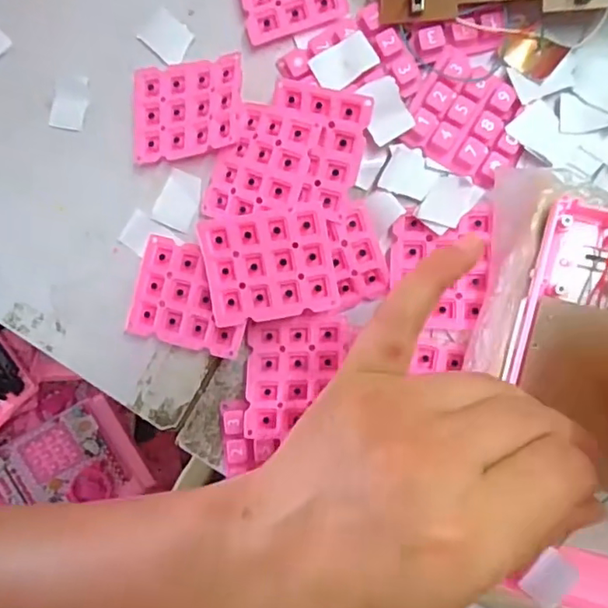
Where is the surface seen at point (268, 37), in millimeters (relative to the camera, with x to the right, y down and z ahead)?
(-18, -134, 288)

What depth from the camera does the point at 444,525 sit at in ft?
0.491

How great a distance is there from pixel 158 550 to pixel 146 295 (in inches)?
5.01

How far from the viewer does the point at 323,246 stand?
0.269m

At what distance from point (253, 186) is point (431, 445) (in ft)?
0.522

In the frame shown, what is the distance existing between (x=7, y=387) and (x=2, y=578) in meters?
0.486

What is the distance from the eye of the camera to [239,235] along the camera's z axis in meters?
0.269

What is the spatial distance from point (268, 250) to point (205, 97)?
3.42 inches

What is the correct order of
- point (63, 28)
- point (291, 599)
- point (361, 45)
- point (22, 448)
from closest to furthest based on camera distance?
1. point (291, 599)
2. point (361, 45)
3. point (63, 28)
4. point (22, 448)

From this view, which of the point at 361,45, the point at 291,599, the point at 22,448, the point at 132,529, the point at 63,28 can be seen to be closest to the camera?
the point at 291,599

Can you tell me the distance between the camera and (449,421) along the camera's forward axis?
0.173 m

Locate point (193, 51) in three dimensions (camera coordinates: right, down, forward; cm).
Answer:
(-5.8, -13.2, 30.0)

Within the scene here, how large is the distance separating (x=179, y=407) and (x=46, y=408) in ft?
1.573

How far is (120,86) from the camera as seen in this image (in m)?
0.301

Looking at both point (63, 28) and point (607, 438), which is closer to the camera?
point (607, 438)

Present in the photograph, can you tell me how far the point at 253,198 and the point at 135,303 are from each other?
0.081 m

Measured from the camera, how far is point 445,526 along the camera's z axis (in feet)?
0.490

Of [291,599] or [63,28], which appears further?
[63,28]

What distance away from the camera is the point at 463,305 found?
271 mm

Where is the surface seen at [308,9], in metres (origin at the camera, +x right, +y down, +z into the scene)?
(0.002, -0.146, 0.284)

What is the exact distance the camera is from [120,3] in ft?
1.006

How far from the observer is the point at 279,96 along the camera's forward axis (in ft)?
0.906

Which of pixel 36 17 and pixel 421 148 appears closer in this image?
pixel 421 148
